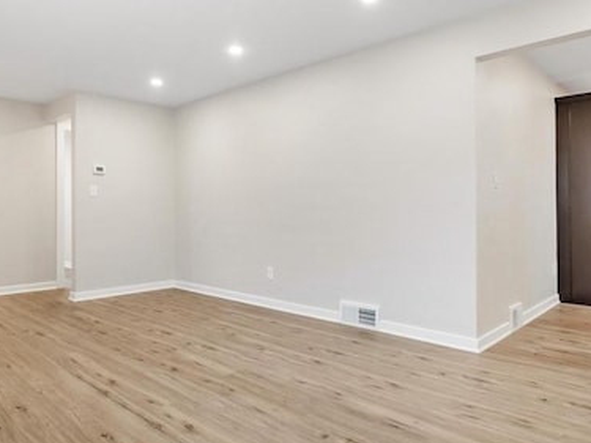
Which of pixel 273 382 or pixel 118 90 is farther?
pixel 118 90

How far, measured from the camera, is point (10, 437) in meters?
2.04

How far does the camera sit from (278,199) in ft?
15.4

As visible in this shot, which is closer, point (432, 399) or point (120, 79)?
point (432, 399)

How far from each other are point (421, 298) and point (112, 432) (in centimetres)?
244

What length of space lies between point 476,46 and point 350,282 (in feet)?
7.21

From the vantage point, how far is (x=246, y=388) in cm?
262

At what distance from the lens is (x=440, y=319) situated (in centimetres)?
348

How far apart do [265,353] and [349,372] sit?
26.8 inches

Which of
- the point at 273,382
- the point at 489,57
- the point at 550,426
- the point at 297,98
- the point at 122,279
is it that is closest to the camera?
the point at 550,426

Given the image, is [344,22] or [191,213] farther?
[191,213]

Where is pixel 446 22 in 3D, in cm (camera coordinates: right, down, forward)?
(116, -153, 337)

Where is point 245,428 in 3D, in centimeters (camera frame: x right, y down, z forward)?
(-25, 101, 216)

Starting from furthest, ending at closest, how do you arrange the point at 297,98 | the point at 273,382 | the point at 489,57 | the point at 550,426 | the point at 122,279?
the point at 122,279 > the point at 297,98 > the point at 489,57 > the point at 273,382 > the point at 550,426

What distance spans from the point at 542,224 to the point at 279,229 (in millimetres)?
2776

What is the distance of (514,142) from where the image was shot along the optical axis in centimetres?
398

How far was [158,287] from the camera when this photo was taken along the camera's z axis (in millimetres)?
5894

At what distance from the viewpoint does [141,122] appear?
5.75 m

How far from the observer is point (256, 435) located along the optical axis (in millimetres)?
2081

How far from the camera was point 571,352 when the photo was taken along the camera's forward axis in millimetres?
3325

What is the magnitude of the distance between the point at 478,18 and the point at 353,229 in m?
1.94

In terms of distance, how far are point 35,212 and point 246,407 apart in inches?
187

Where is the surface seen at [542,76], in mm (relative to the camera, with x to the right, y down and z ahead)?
(2592, -1528, 4645)
